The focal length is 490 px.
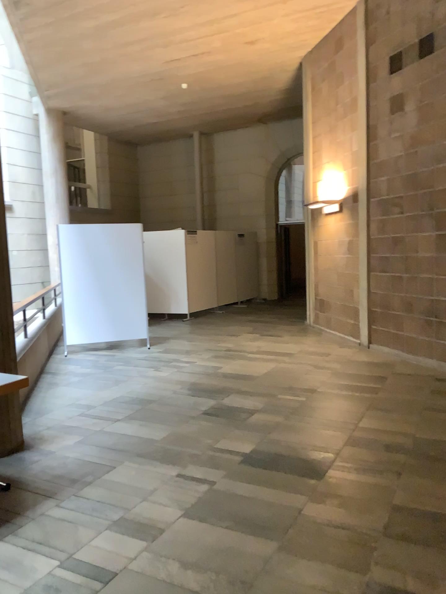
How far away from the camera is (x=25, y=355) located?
14.0 feet

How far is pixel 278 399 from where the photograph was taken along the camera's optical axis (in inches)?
188

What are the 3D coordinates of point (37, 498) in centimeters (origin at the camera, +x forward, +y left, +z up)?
(303, 114, -125)

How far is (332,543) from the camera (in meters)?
2.51

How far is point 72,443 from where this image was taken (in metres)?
3.86

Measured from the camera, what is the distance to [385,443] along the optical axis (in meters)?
3.70

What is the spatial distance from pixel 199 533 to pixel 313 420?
184 cm

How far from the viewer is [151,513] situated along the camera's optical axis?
2830 mm

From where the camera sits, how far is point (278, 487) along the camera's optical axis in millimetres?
3092

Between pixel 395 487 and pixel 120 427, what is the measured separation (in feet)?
7.34

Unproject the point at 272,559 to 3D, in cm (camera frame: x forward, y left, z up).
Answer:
(239, -23, -128)

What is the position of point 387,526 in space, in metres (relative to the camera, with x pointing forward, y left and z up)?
(2.63, -0.87, -1.23)

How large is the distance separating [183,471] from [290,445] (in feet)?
2.81

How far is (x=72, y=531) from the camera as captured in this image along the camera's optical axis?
267 cm

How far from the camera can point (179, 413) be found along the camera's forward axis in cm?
448
